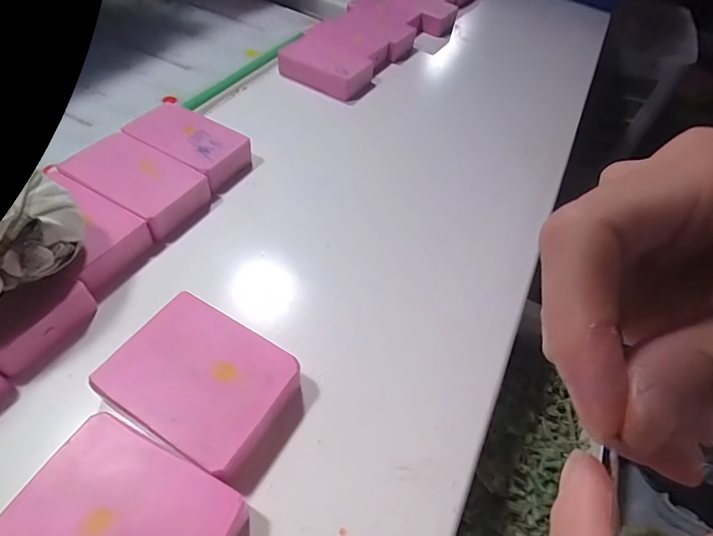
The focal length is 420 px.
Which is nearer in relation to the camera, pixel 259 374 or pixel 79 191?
pixel 259 374

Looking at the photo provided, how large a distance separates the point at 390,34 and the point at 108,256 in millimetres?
330

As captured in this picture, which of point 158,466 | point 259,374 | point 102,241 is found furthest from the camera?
point 102,241

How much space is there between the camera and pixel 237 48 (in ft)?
1.163

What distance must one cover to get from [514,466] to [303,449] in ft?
0.405

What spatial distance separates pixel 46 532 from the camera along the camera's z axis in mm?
133

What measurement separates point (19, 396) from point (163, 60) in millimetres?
269

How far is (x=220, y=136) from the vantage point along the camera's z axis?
266 millimetres

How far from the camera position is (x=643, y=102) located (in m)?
0.687

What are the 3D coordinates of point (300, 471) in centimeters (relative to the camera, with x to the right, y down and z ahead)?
(-2.3, 8.3, 16.9)

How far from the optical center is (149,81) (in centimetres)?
31.7

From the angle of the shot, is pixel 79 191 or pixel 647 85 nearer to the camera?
pixel 79 191

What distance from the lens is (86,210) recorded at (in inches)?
8.49

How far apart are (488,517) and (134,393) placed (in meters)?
0.180

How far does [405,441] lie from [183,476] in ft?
0.297

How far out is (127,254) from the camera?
0.705 ft

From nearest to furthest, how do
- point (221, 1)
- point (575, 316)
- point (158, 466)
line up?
point (575, 316), point (158, 466), point (221, 1)

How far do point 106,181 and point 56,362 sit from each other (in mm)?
100

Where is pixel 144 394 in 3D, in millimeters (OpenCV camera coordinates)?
(-82, 49, 162)

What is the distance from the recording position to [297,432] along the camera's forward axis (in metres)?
0.178

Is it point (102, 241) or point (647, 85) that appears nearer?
point (102, 241)

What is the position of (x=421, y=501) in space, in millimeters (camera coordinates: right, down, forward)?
(26, 94, 168)

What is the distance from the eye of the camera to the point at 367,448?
179 millimetres
